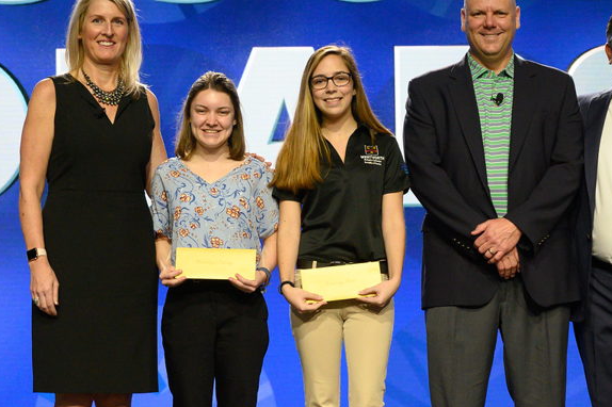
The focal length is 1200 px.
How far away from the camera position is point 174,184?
330cm

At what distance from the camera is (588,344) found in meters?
3.36

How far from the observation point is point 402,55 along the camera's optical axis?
215 inches

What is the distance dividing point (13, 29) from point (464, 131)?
9.46ft

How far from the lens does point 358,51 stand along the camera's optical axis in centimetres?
552

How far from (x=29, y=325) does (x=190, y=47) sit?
145 centimetres

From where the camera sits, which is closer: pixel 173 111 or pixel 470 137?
pixel 470 137

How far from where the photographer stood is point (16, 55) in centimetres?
554

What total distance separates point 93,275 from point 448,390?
3.35 ft

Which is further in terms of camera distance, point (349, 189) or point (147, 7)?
point (147, 7)

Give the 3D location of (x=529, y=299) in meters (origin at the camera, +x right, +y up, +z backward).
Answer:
(0.62, -0.27, -3.28)

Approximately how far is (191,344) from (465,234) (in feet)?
2.64

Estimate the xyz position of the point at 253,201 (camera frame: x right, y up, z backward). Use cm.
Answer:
(-15, 0, -333)

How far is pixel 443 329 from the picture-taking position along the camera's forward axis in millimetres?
3292

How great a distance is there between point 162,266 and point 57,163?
401mm

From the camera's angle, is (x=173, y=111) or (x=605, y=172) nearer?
(x=605, y=172)

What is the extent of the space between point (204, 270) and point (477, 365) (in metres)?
0.79

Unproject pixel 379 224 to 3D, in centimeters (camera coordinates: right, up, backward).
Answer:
(20, -6, -332)

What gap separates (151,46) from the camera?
5.53 m

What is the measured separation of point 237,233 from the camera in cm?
329

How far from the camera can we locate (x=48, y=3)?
555 centimetres
